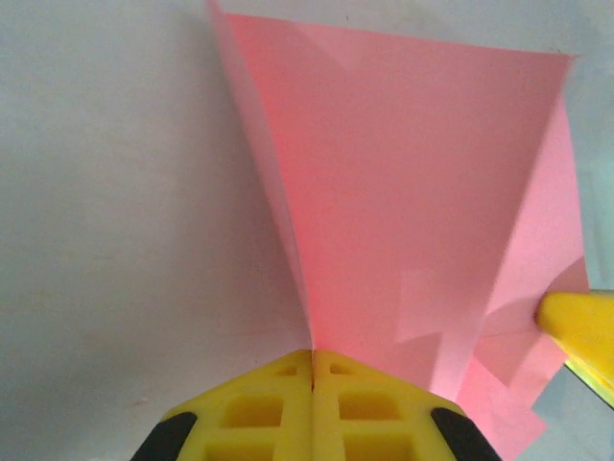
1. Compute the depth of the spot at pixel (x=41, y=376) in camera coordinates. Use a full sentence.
Judging by eye, the spot at pixel (x=41, y=376) is 85 millimeters from the camera.
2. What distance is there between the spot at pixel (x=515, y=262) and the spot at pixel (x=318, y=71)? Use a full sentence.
Going straight from the spot at pixel (x=515, y=262) to the spot at pixel (x=318, y=71) covers 114 millimeters.
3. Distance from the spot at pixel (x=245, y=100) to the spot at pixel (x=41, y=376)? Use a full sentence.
Going straight from the spot at pixel (x=41, y=376) to the spot at pixel (x=245, y=100) covers 88 millimeters.
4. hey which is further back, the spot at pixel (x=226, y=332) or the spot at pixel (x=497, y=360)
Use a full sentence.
Of the spot at pixel (x=226, y=332) and the spot at pixel (x=497, y=360), the one sitting further away is the spot at pixel (x=497, y=360).
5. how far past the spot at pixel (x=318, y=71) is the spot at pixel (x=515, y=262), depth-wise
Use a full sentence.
The offset in depth of the spot at pixel (x=515, y=262) relative to the spot at pixel (x=318, y=71) is 35 millimeters.
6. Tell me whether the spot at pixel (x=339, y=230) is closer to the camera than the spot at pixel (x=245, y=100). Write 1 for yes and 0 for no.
0
